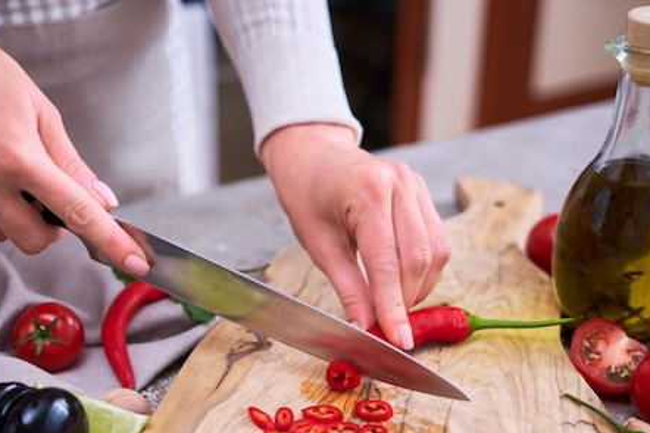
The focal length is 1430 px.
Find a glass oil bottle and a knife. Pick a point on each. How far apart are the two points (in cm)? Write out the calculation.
Glass oil bottle: pixel (634, 186), depth: about 74.3 cm
Knife: pixel (271, 312), depth: about 74.6 cm
Difference in the image plane: about 20.0 cm
Depth difference = 74.6 - 74.3 = 0.3 cm
Straight-line distance = sqrt(difference in the image plane^2 + depth difference^2) = sqrt(20.0^2 + 0.3^2) = 20.0 cm
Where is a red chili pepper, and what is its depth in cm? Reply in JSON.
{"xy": [459, 324], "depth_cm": 77.3}
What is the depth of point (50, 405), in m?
0.664
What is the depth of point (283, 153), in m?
0.830
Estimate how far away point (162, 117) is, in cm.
98.8
